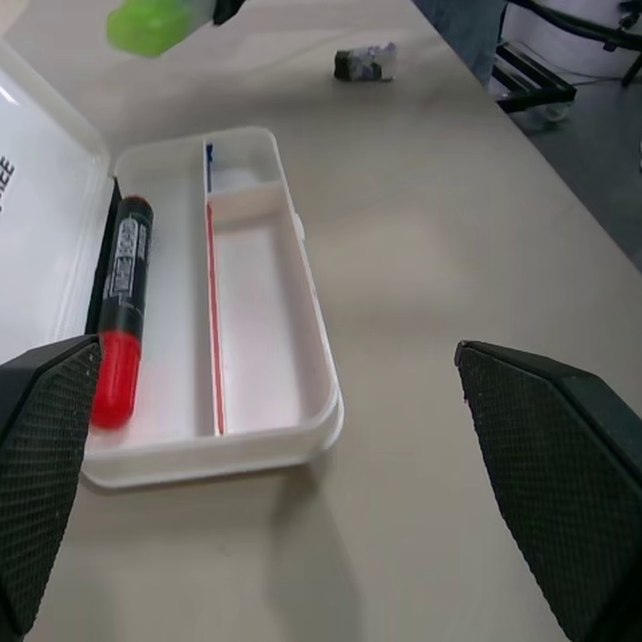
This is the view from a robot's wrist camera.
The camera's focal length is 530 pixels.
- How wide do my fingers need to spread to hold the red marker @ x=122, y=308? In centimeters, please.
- 1.5 cm
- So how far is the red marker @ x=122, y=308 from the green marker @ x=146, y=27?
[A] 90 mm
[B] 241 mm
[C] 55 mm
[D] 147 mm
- D
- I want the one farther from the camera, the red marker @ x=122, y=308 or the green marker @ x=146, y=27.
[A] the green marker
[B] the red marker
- A
